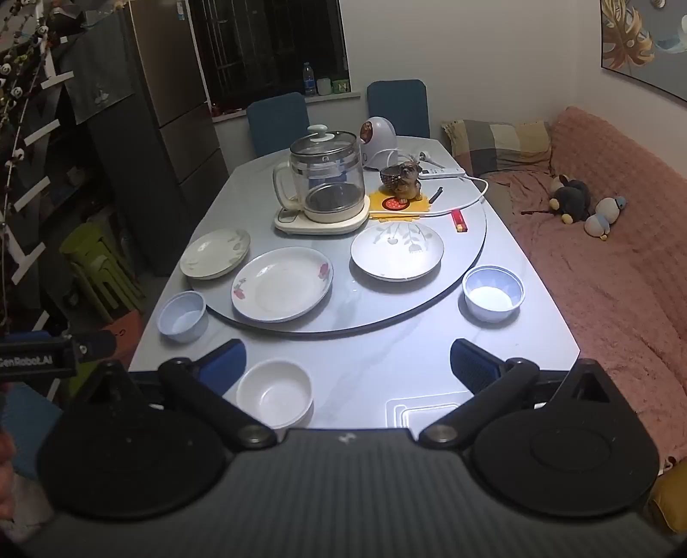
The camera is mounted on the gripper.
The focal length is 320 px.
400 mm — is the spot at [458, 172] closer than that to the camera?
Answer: no
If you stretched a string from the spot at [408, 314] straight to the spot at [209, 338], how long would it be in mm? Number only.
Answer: 382
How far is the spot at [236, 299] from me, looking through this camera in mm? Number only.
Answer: 573
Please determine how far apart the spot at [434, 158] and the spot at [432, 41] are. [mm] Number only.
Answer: 1075
